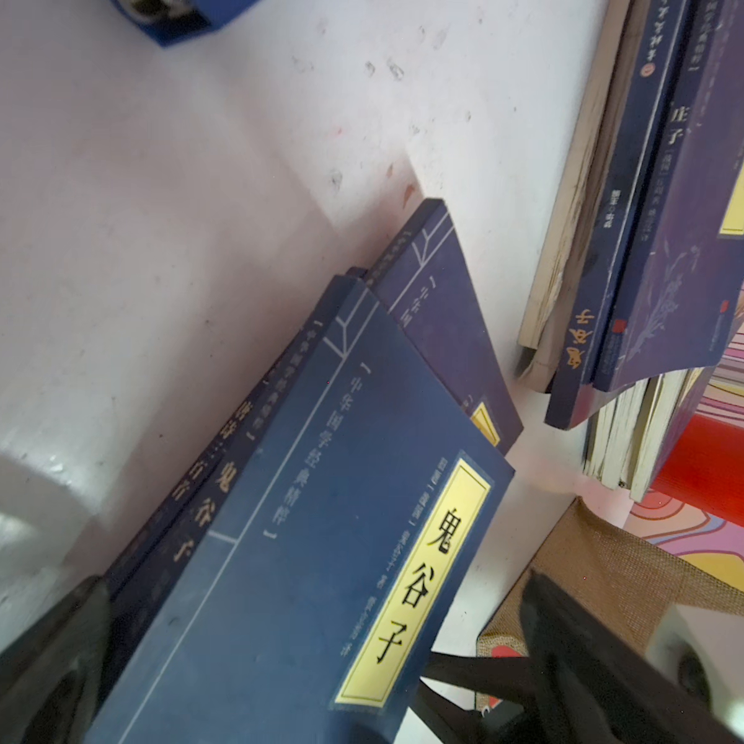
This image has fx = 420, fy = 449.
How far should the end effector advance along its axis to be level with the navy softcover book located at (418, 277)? Around 7 centimeters forward.
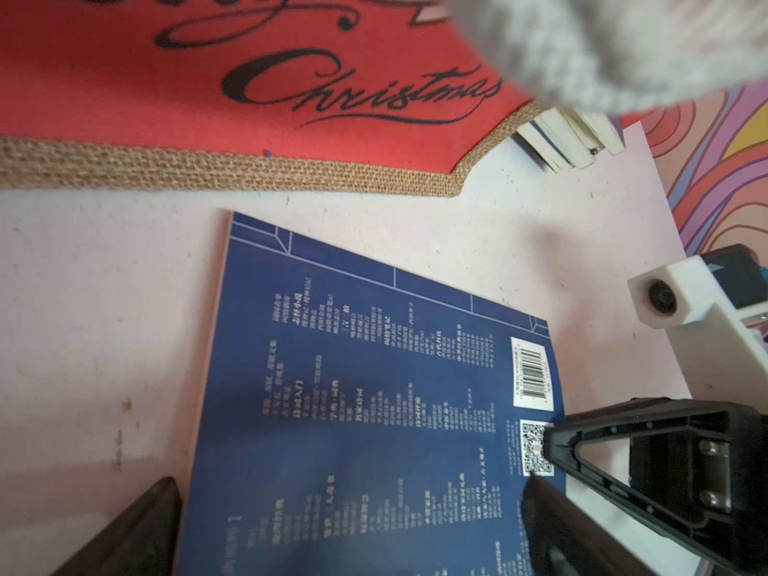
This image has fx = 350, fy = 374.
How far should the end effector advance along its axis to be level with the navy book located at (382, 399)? Around 4 centimeters forward.
